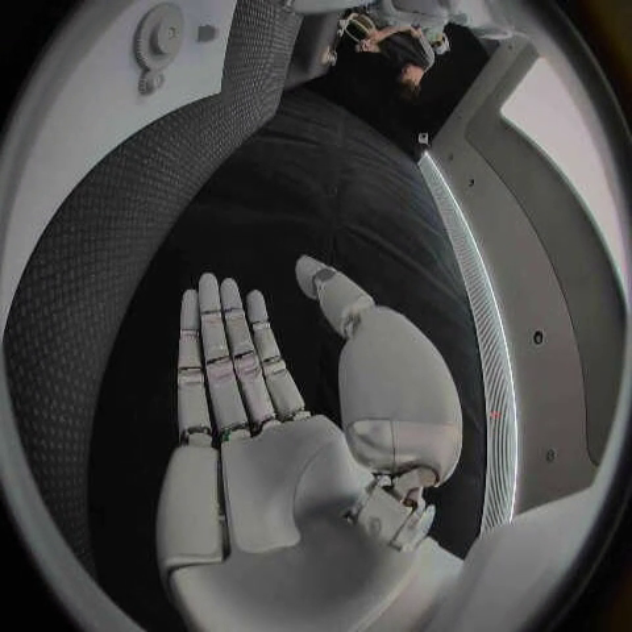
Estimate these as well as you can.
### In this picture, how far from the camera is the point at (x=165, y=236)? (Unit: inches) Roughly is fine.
Roughly 8 inches from the viewpoint.

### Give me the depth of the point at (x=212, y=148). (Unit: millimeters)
246 millimeters or so.

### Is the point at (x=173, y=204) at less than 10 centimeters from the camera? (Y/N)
N

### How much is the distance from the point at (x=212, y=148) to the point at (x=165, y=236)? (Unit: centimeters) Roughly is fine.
Looks like 16 centimeters.

